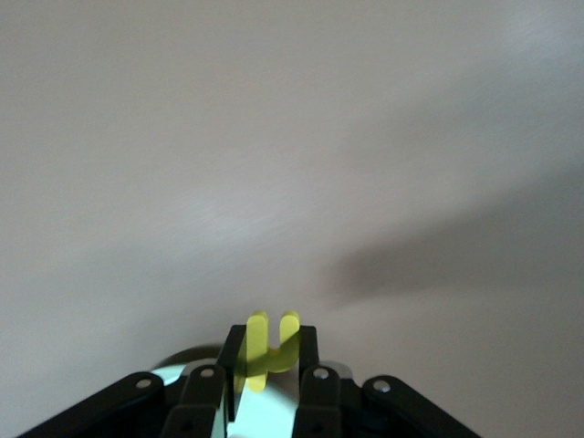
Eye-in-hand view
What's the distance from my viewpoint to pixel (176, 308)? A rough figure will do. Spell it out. twenty-six centimetres
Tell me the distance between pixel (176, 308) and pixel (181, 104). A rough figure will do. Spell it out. fourteen centimetres
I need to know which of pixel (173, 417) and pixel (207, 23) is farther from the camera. pixel (207, 23)
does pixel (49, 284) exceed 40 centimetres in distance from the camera no
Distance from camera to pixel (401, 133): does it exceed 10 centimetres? yes
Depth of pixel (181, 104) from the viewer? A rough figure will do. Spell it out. twenty-three centimetres
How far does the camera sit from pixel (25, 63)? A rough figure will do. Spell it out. twenty-six centimetres
